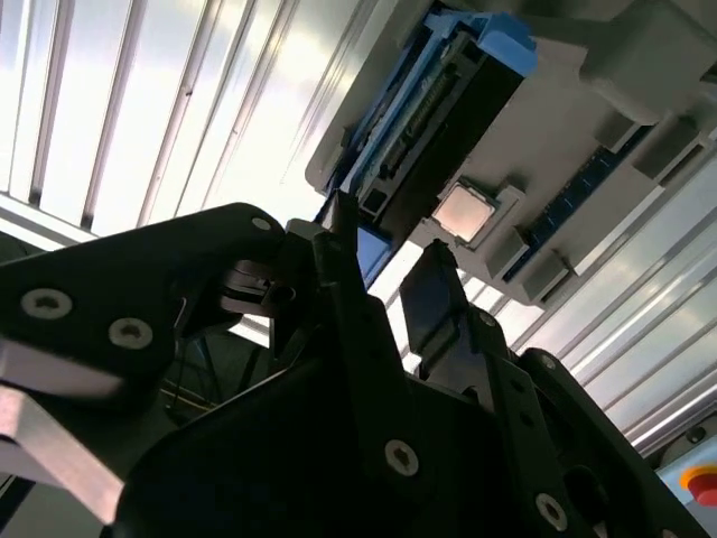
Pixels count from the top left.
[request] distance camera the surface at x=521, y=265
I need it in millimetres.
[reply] I'd say 304 millimetres.
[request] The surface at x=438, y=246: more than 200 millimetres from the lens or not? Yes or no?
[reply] No.
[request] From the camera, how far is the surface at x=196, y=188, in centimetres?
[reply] Approximately 32.4 centimetres.
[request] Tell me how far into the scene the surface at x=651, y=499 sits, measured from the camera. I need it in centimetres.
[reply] It's about 8.6 centimetres away.
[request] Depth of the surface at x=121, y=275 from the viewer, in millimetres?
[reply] Roughly 78 millimetres.
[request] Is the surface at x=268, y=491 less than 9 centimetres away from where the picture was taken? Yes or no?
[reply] Yes.
